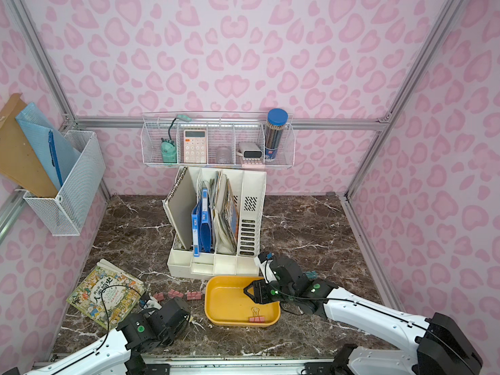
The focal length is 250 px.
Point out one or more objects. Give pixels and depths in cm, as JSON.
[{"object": "clear glass jar", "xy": [223, 155], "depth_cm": 97.2}, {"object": "white digital clock", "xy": [249, 151], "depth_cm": 88.6}, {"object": "grey spiral notebook", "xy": [179, 202], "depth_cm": 83.0}, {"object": "green desk lamp", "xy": [168, 149], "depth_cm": 92.4}, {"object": "pink white calculator", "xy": [194, 145], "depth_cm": 96.8}]
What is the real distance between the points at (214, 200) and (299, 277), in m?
0.368
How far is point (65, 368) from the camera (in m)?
0.470
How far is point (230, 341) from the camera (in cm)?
81.8
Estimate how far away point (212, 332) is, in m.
0.834
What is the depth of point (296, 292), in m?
0.632
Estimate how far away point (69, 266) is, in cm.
98.1
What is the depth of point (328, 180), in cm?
121.3
